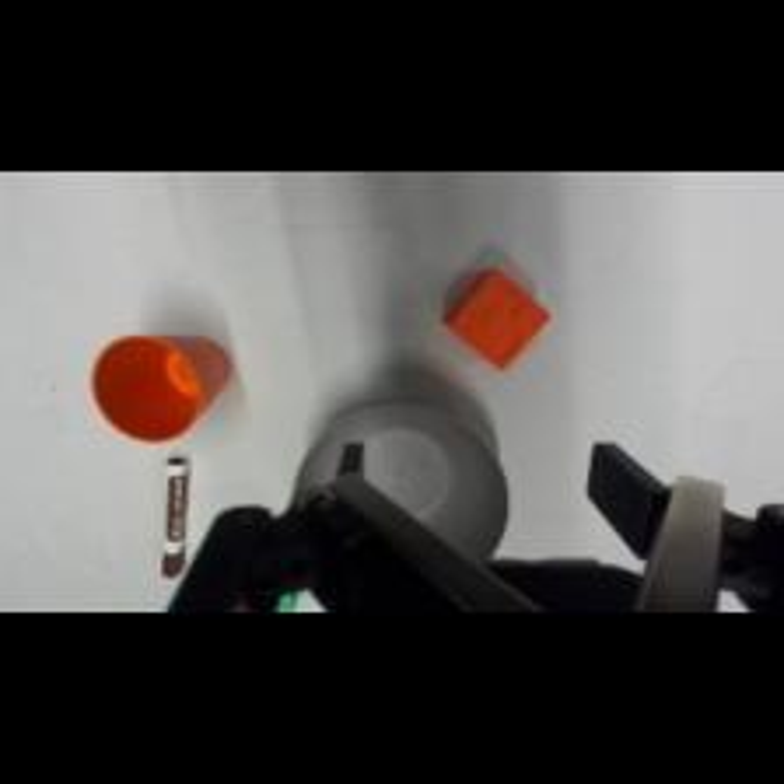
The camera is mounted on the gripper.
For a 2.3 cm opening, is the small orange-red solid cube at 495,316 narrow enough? No
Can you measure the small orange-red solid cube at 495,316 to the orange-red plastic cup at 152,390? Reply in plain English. Going straight from the small orange-red solid cube at 495,316 to the orange-red plastic cup at 152,390 covers 28.6 cm.
